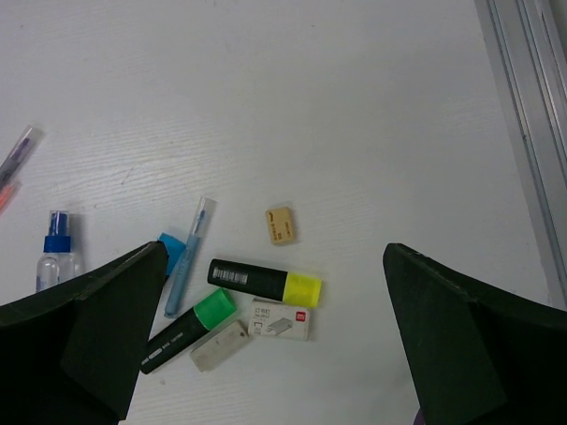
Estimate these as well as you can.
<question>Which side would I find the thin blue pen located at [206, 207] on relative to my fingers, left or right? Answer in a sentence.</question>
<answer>Relative to the end effector, the thin blue pen located at [206, 207] falls on the left.</answer>
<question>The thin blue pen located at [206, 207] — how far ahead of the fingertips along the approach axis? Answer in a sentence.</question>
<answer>The fingertips would draw level with the thin blue pen located at [206, 207] after a forward move of 14.6 cm.</answer>
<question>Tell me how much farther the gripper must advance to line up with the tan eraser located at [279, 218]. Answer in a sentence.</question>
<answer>The gripper's remaining advance to be level with the tan eraser located at [279, 218] is 13.1 cm.</answer>
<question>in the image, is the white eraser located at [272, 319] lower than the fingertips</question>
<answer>Yes.</answer>
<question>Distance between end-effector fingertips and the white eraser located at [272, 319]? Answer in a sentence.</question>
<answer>From the end effector fingertips to the white eraser located at [272, 319] it is 20.1 cm.</answer>
